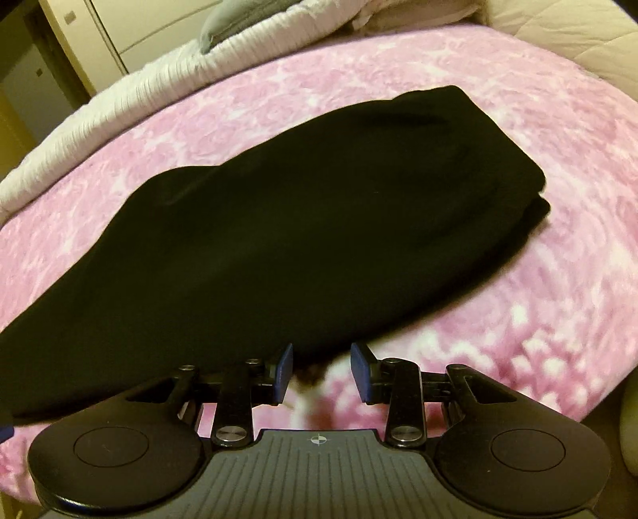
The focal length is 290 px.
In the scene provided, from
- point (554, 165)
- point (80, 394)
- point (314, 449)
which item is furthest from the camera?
point (554, 165)

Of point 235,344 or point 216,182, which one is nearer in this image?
point 235,344

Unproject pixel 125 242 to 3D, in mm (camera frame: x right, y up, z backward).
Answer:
(-195, 34, -260)

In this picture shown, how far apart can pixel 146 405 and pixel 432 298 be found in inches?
6.31

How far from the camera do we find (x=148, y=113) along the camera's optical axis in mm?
618

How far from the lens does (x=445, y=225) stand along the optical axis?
0.178 metres

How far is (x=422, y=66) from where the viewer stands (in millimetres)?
429

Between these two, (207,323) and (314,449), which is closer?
(314,449)

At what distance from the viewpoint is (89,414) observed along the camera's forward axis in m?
0.052

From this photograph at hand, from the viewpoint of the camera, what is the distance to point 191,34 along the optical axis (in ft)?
4.667

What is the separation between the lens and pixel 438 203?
7.31 inches

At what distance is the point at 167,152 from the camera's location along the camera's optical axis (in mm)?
459

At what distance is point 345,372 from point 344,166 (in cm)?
15.1

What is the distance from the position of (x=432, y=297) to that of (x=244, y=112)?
45.5 centimetres

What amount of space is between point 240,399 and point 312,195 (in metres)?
0.176

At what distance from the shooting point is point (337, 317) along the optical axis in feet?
0.569

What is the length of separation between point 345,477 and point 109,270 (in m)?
0.304

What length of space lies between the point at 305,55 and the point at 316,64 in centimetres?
9.5

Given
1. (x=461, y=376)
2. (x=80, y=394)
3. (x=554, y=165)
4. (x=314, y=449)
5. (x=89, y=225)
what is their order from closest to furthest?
(x=314, y=449), (x=461, y=376), (x=80, y=394), (x=554, y=165), (x=89, y=225)

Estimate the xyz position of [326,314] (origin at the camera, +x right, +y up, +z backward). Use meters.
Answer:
(0.005, -0.023, -0.175)

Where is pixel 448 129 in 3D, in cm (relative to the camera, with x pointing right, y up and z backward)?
(10.6, 11.8, -20.6)

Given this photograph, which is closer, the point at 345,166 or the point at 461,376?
the point at 461,376

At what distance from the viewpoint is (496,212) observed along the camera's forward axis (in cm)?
16.9
